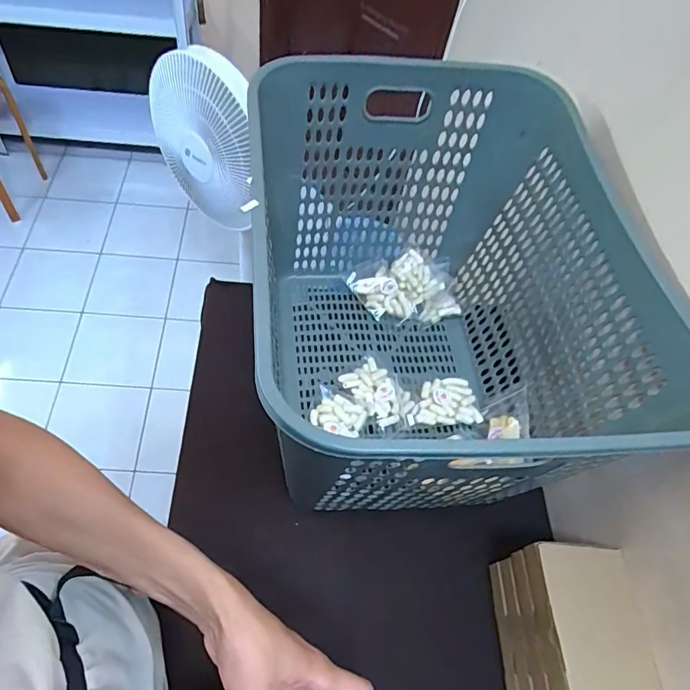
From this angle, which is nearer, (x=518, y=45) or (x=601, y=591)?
(x=601, y=591)

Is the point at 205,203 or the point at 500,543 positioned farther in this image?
the point at 205,203

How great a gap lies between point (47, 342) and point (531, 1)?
1978 mm

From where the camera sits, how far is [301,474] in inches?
25.34

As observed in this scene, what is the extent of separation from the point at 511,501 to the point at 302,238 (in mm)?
537

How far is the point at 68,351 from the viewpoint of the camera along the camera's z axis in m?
1.89

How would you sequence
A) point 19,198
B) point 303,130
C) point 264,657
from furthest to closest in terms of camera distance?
point 19,198 → point 303,130 → point 264,657

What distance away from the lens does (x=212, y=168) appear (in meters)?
1.03

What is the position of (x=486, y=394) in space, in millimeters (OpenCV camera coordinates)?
(223, 84, 806)

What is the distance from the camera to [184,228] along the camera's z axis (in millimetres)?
2095

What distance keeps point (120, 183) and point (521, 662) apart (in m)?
2.32

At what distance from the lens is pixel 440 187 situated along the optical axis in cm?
85.6

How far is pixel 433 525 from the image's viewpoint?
66.2 centimetres

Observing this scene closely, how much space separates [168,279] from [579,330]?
1.71 meters

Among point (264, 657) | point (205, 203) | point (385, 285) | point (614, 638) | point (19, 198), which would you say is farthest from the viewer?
point (19, 198)

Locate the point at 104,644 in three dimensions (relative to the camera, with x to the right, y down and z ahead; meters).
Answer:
(-0.203, 0.251, 0.356)

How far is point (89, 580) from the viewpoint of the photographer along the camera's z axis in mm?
384

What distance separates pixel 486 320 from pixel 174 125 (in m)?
0.76

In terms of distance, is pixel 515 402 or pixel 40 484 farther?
pixel 515 402

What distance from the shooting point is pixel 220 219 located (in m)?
1.16

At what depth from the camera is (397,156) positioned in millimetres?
808

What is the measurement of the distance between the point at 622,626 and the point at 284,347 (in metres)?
0.58

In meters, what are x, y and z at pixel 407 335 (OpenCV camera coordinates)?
(0.105, -0.012, 0.875)
